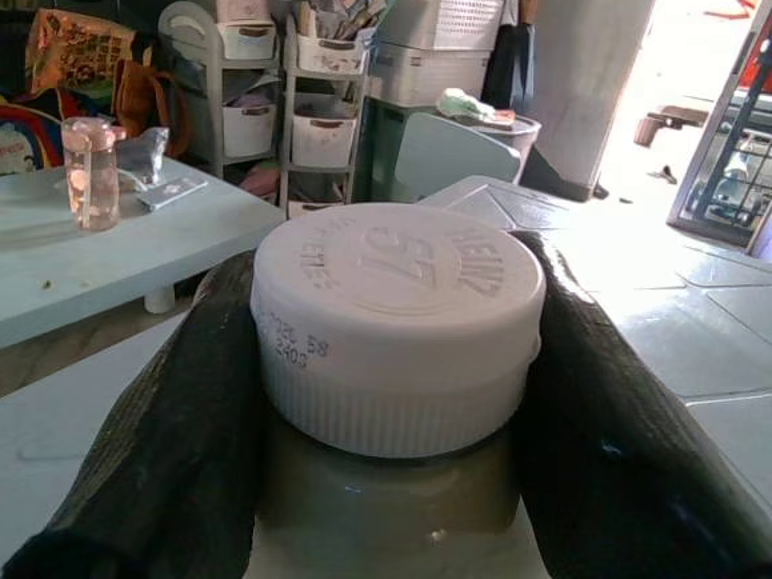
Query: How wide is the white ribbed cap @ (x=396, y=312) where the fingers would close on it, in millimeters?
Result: That'd be about 34 millimeters.
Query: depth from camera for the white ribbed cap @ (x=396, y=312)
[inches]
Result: About 2.3 inches.
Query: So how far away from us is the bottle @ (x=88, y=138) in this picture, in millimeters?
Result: Looks like 853 millimeters.
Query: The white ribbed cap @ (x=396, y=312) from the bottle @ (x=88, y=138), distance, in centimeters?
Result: Best guess: 91.3 centimeters.
